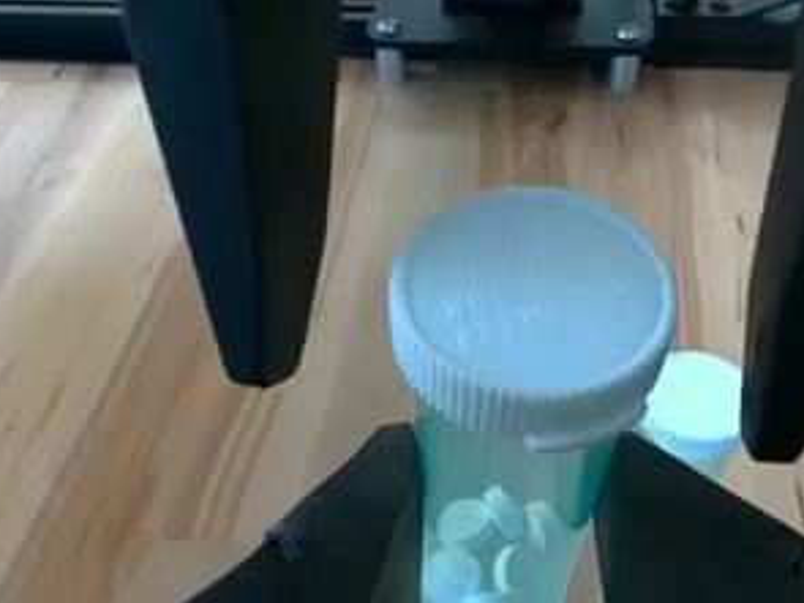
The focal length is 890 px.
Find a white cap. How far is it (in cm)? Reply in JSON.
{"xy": [530, 287], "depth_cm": 8.1}
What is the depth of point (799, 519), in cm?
24.8
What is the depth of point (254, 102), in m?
0.078
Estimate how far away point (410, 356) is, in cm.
8.0
